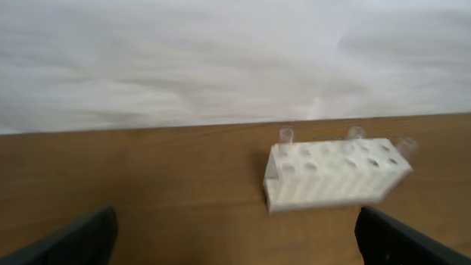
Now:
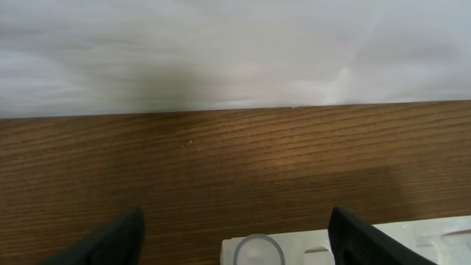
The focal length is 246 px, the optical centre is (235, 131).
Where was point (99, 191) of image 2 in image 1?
[197, 159]
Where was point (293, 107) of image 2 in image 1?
[291, 121]
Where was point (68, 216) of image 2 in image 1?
[184, 169]
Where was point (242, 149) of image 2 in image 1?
[266, 141]
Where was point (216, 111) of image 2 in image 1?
[250, 124]
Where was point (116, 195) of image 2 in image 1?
[206, 161]
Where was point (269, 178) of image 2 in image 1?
hidden
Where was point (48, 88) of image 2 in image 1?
[170, 111]
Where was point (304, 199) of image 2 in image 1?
hidden
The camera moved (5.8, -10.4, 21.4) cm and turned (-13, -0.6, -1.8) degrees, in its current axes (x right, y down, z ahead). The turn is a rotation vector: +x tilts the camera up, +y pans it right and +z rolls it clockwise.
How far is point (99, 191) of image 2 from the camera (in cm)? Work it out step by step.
Same point in image 1: (197, 159)
Lens distortion: small
Without the rotation = (197, 159) rotated by (13, 0.6, 1.8) degrees = (200, 102)
Shift in x = 200 - 99 = 101 px
Pixels from centre = 200 - 235 = -35 px
Depth = (focal length × move right - pixels from centre × move ahead) / shift = (246 × 5.8 - (-35) × 21.4) / 101 = (1426.8 - (-749)) / 101 = 2175.8 / 101 = 21.5 cm
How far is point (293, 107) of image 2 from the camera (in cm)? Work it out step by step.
Same point in image 1: (291, 121)
Lens distortion: small
Without the rotation = (291, 121) rotated by (13, 0.6, 1.8) degrees = (297, 65)
Shift in y = 65 - 107 = -42 px
Pixels from centre = 65 - 131 = -66 px
Depth = (focal length × move down - pixels from centre × move ahead) / shift = (246 × (-10.4) - (-66) × 21.4) / (-42) = (-2558.4 - (-1412.4)) / (-42) = -1146 / (-42) = 27.3 cm
